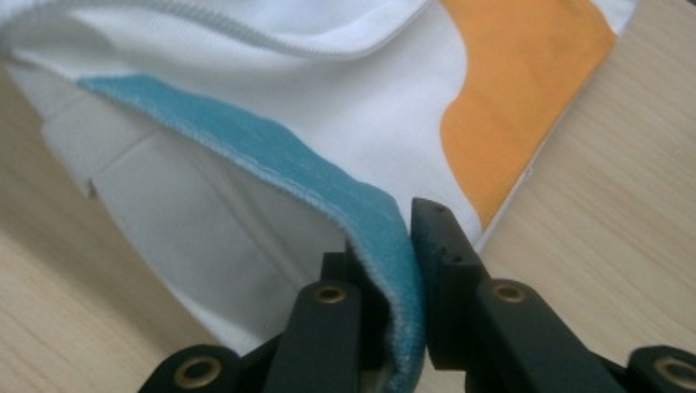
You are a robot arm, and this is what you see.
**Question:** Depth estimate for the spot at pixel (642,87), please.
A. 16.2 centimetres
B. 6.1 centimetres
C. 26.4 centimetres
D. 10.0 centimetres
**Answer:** C

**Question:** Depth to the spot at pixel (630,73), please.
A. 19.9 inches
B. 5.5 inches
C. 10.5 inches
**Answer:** C

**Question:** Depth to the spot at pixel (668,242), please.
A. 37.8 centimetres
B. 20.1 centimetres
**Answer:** B

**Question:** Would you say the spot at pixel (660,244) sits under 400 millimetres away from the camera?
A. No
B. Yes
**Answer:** B

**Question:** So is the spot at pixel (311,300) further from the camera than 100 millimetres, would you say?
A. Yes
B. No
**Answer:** B

